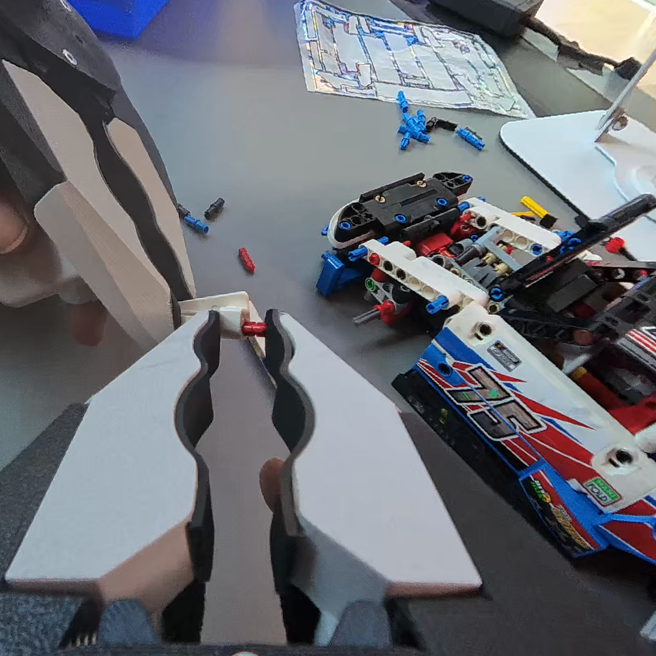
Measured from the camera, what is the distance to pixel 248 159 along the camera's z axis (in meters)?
0.311

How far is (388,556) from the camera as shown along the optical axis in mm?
67

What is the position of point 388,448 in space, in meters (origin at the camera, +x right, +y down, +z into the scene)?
(0.010, 0.022, 0.087)

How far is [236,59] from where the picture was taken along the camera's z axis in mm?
388

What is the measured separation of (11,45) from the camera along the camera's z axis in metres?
0.134

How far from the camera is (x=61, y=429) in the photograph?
7.9cm

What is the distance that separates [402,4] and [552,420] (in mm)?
525

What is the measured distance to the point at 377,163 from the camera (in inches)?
13.65

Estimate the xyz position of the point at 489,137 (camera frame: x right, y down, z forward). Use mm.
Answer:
(120, -148, 411)

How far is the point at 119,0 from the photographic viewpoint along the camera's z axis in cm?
33.4

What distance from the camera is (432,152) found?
14.71 inches

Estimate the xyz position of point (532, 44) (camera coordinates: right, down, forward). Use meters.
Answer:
(0.205, -0.298, 0.566)

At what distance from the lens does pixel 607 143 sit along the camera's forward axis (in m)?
0.434

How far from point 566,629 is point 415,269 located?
0.176m
